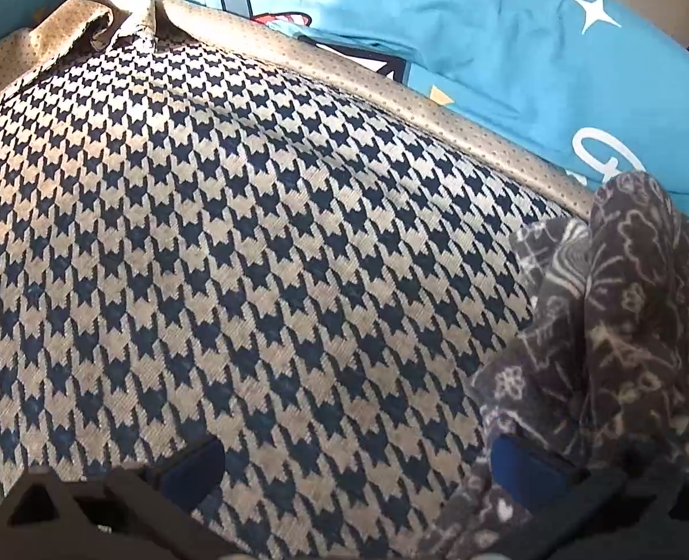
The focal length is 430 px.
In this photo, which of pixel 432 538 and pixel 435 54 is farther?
pixel 435 54

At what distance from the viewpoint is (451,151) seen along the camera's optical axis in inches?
12.40

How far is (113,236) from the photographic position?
224 mm

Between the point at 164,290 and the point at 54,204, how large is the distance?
10.7 cm

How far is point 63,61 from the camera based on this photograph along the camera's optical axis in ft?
1.02

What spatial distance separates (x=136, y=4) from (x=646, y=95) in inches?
18.76

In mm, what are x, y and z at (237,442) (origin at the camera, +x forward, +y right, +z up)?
(177, -49, -71)

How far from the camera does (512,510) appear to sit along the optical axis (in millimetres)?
154

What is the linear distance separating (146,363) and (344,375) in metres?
0.10

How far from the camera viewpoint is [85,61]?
1.066 feet

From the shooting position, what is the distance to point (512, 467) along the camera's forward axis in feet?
0.36

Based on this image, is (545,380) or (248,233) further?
(248,233)

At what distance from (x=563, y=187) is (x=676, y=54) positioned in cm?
17.3

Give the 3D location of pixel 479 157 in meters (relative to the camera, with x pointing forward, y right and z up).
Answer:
(0.327, 0.108, 0.102)

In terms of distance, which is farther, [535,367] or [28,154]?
[28,154]

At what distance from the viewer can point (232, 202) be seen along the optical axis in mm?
253

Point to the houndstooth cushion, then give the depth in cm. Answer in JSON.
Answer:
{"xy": [217, 242], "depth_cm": 23.7}

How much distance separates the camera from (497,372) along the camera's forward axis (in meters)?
0.19
